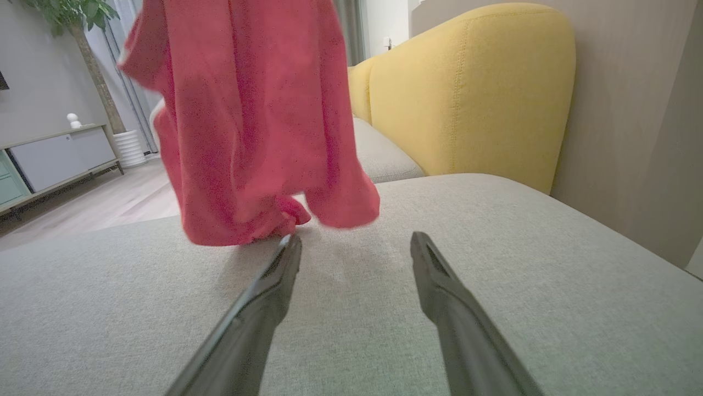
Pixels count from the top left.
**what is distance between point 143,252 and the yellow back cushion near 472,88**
Around 66.9 centimeters.

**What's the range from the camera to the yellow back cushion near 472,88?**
Around 57.5 centimeters.

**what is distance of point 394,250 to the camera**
Around 30.7 centimeters.

